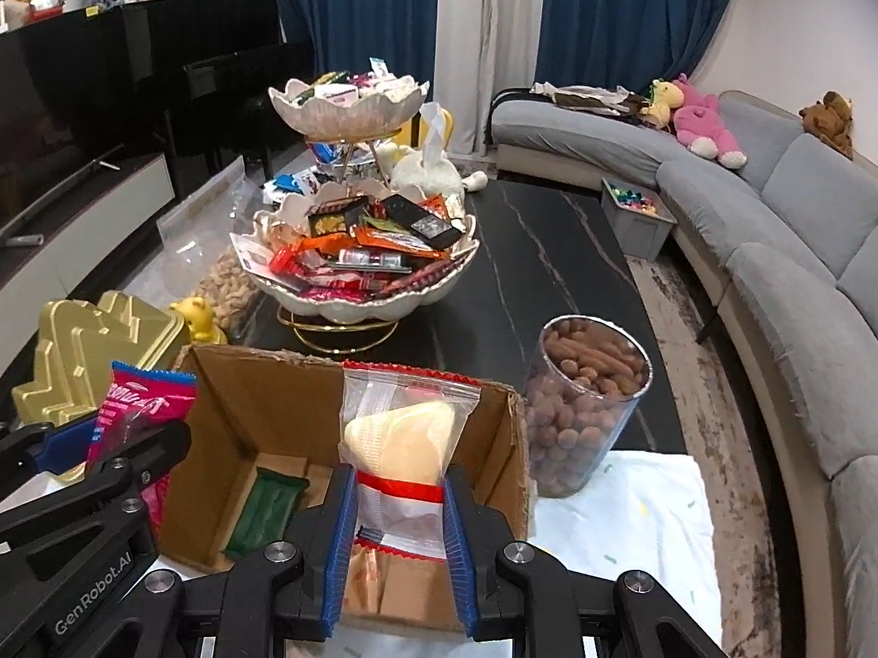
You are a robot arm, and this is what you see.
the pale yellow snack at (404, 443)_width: 2.2 cm
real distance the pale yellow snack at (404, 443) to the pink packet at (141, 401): 10.8 cm
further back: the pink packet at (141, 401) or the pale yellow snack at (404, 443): the pink packet
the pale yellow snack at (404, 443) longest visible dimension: 3.2 cm
